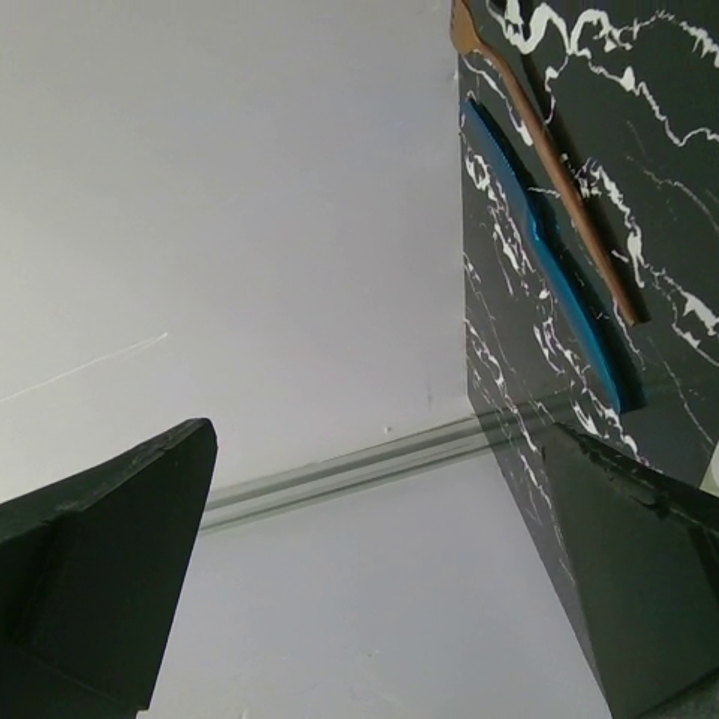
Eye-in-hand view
Does the thin copper-coloured rod-like utensil at (465,36) lie on the left-hand or right-hand side of the gripper?
Going by the photo, right.

The thin copper-coloured rod-like utensil at (465,36): still ahead of the fingertips after they advance 300 mm in the direction they face? Return a boolean.
false

